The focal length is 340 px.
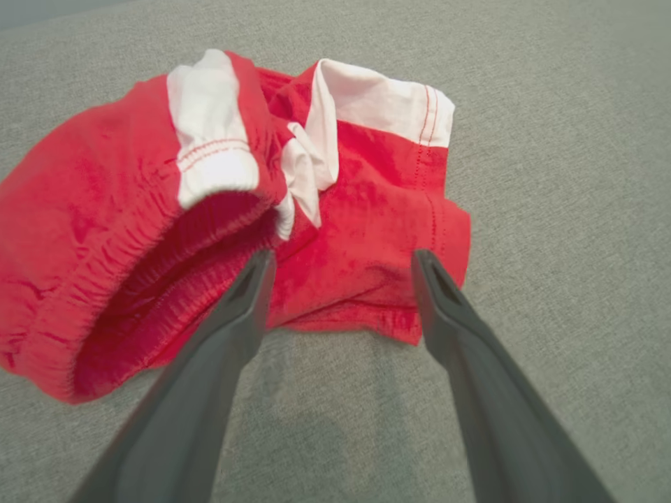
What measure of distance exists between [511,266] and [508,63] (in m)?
0.18

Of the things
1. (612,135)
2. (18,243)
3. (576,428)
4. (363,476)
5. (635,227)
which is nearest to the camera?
(18,243)

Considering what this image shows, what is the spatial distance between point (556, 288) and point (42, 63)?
363 millimetres

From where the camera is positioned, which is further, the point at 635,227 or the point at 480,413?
the point at 635,227

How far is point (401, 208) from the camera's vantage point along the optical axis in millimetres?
161

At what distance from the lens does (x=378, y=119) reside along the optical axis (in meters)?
0.19

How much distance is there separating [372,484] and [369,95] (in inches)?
7.52

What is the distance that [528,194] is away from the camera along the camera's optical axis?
0.21 m

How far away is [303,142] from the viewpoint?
0.546ft

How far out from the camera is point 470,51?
0.27 m

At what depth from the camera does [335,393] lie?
0.520ft

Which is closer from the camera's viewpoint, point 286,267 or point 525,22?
point 286,267

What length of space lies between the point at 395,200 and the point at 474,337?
0.10 metres

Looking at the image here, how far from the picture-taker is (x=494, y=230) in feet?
0.66

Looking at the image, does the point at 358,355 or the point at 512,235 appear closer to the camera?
the point at 358,355

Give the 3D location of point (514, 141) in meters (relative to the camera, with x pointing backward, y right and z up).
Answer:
(-0.230, 0.122, 0.075)

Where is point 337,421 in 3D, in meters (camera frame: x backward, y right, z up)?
(-0.155, 0.001, -0.076)

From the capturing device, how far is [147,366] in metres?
0.14

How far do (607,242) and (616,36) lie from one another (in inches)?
9.69

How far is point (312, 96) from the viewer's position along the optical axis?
0.573 ft

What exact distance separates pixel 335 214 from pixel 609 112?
24.8 centimetres

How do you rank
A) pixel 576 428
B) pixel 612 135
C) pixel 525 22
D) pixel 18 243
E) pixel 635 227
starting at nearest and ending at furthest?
pixel 18 243 < pixel 576 428 < pixel 635 227 < pixel 612 135 < pixel 525 22

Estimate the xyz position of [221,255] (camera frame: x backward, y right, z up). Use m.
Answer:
(-0.133, -0.044, -0.001)
